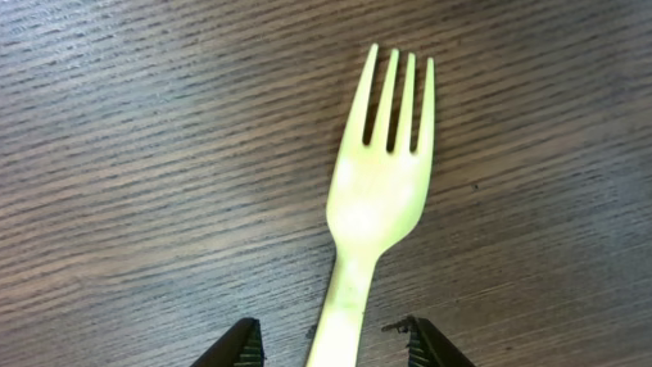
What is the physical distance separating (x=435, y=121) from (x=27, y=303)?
0.445 ft

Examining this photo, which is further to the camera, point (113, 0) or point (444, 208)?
point (444, 208)

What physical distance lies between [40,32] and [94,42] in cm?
1.2

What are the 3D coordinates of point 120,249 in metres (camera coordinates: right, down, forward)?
(-0.061, 0.020, 0.125)

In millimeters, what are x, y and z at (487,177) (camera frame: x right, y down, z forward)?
(47, -2, 119)

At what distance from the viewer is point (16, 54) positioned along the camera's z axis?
0.103 metres

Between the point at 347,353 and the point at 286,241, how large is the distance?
0.044 metres

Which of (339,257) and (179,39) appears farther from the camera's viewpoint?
(339,257)

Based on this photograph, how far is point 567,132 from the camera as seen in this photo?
115mm

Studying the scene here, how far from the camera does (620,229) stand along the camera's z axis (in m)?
0.127

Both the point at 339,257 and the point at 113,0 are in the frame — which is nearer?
the point at 113,0

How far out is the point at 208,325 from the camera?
0.136m

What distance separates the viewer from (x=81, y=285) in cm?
12.9

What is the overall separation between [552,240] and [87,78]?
0.460ft

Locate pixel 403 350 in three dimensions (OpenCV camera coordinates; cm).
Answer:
(2.7, 5.8, 14.3)

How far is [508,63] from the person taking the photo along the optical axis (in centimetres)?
10.7

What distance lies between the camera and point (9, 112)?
0.109 m

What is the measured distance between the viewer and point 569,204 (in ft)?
0.406

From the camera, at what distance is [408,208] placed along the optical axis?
11.5cm

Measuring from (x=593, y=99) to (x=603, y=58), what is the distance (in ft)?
0.036

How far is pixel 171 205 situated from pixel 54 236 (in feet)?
0.119
